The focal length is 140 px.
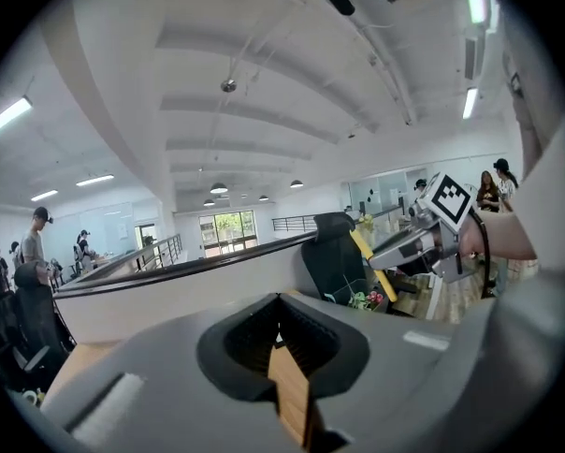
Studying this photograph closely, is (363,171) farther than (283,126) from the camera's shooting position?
Yes

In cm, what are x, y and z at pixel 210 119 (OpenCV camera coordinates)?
(-173.3, -258.4, 270.3)

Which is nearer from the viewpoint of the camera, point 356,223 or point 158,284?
point 158,284

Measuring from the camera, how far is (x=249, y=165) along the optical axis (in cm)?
558.8

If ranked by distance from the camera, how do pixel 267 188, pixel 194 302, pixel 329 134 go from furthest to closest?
pixel 267 188
pixel 329 134
pixel 194 302

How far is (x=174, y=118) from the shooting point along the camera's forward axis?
2.247 metres

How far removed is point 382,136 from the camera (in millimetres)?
3839

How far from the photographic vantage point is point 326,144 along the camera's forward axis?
201.20 inches

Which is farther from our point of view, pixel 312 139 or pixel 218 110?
pixel 312 139

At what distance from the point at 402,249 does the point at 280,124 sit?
4.208 m

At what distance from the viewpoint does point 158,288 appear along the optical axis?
437 mm

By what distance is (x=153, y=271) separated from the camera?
49.6 cm

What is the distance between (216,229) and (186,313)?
19.923 feet

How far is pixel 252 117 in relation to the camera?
112.73 inches

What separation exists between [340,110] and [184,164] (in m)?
5.270

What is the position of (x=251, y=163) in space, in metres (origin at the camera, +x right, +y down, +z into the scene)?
(-1.291, -2.618, 5.497)

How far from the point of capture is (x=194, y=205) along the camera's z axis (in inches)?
224.99

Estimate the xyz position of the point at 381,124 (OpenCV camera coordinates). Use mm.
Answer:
(3241, -3352, 3510)

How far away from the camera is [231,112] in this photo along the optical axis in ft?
8.452

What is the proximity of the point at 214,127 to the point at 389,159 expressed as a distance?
554.4 cm

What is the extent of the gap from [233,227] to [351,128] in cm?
612.1

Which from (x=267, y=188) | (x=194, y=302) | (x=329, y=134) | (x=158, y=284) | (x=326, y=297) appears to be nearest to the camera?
(x=158, y=284)

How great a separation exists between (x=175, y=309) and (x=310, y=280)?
2.627 ft
